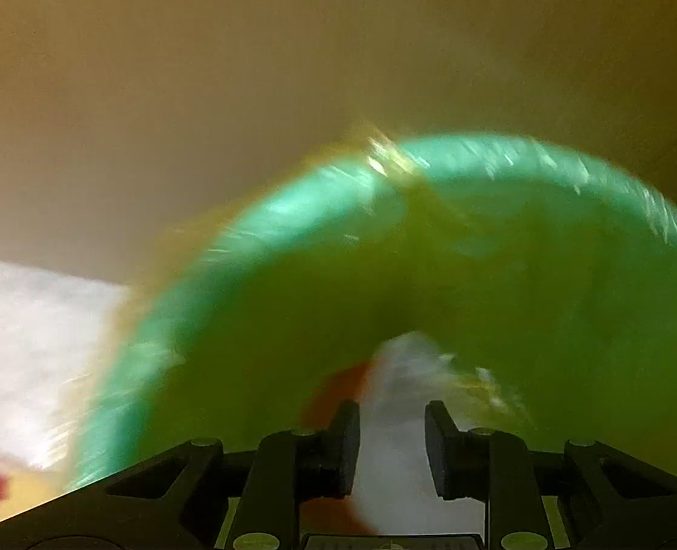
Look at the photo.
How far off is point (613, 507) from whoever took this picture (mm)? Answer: It's 58 mm away.
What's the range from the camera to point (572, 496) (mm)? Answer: Maybe 76 mm.
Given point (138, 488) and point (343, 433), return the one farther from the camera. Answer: Point (343, 433) is further.
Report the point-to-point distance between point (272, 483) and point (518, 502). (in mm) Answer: Roughly 45 mm in a straight line.
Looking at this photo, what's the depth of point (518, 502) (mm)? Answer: Estimated at 68 mm.
